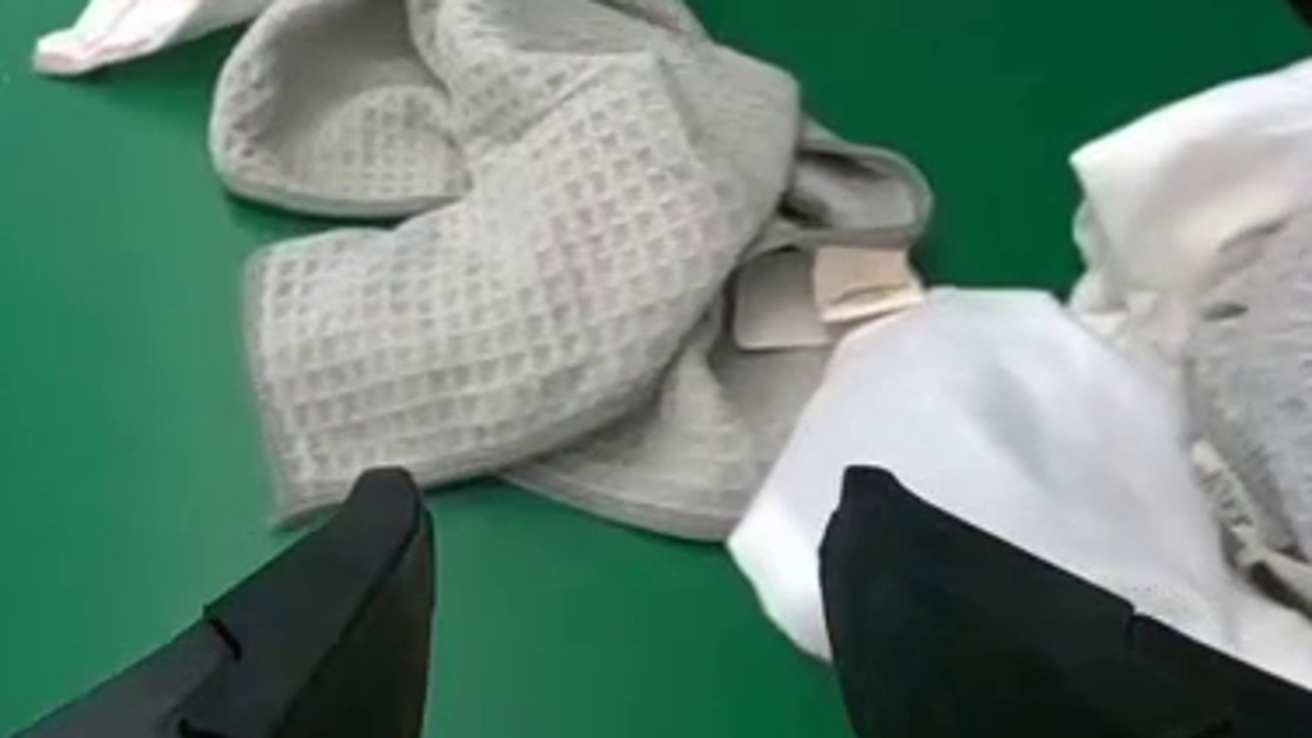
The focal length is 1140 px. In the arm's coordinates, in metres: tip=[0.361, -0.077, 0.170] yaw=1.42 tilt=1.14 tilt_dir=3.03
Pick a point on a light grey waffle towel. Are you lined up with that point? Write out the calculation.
Light grey waffle towel: pixel (509, 218)
Going straight down, the gripper lands: below the image
Offset right in the image ≈ -0.020 m
Offset up in the image ≈ 0.167 m
Image right, in the arm's axes = (cos(yaw), sin(yaw)) = (cos(1.42), sin(1.42)) = (0.150, 0.989)
Image up, in the arm's axes = (-sin(yaw), cos(yaw)) = (-0.989, 0.150)
Move = offset right × image right + offset up × image up = -0.020 × (0.150, 0.989) + 0.167 × (-0.989, 0.150) = (-0.168, 0.005) m
Goal = tip + move = (0.361, -0.077) + (-0.168, 0.005) = (0.193, -0.072) m
Length of the move = √((-0.168)² + 0.005²) = 0.168 m
Lined up (within 0.02 m)? 0.168 ≥ 0.02, so no
